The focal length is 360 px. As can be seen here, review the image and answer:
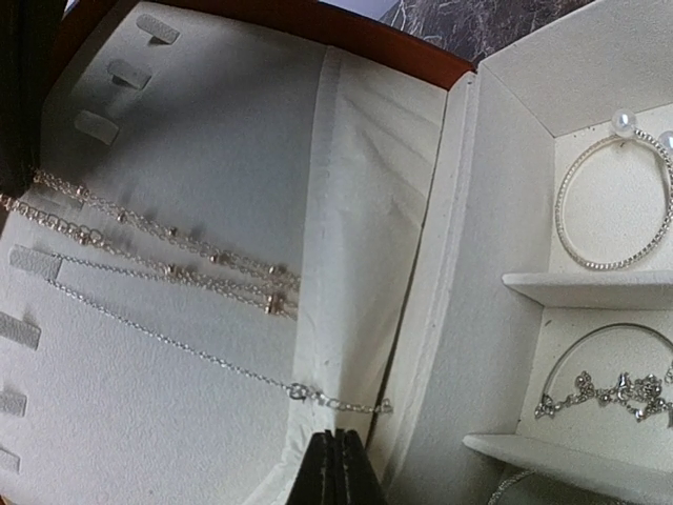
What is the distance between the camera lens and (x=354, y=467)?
70mm

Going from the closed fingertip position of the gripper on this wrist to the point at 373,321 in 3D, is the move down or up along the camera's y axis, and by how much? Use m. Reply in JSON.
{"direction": "up", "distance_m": 0.032}

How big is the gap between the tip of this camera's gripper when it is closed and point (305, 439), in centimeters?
1.4

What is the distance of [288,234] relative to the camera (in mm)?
120

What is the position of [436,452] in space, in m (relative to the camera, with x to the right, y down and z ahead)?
(0.033, 0.060, 0.095)

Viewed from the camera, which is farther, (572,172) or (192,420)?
(572,172)

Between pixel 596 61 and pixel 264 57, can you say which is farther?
pixel 264 57

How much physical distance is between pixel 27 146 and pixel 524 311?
18.5 cm

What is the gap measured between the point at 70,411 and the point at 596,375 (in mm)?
180

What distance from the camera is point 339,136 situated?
13.2cm

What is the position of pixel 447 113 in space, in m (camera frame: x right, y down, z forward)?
(0.050, -0.059, 0.137)

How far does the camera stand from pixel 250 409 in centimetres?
10.4

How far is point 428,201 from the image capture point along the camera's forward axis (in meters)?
0.133

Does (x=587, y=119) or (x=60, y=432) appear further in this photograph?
(x=587, y=119)

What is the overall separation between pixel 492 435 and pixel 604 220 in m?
0.093

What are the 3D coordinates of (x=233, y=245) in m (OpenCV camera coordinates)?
(-0.030, -0.003, 0.115)

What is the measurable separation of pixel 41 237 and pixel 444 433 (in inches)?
5.77

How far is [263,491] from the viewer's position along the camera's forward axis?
97 mm

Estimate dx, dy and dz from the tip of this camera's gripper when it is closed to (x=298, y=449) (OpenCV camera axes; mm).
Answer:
(-12, 7, 10)

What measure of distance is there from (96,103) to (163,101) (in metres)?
0.028

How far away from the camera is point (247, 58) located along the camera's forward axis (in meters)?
0.133

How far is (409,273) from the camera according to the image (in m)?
0.126

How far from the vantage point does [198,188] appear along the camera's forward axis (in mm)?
116

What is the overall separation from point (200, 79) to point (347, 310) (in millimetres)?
104

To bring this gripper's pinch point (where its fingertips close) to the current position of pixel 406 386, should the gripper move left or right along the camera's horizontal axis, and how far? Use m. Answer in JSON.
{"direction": "right", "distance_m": 0.022}
